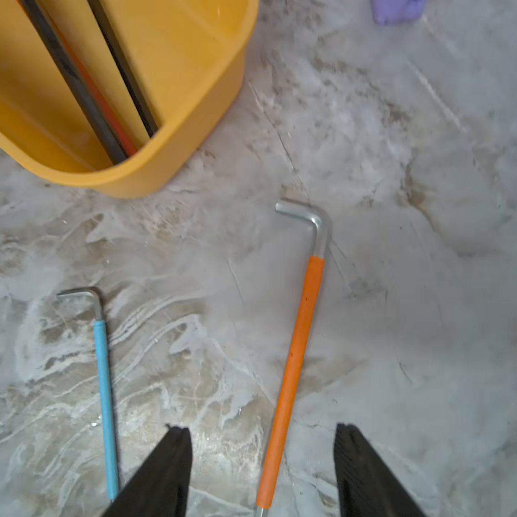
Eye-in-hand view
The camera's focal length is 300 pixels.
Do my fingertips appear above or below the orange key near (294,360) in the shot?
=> below
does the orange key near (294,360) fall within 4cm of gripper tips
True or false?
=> false
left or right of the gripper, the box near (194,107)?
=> left
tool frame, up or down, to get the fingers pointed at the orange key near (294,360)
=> down
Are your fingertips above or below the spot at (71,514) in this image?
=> above
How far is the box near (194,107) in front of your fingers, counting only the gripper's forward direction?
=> approximately 111mm
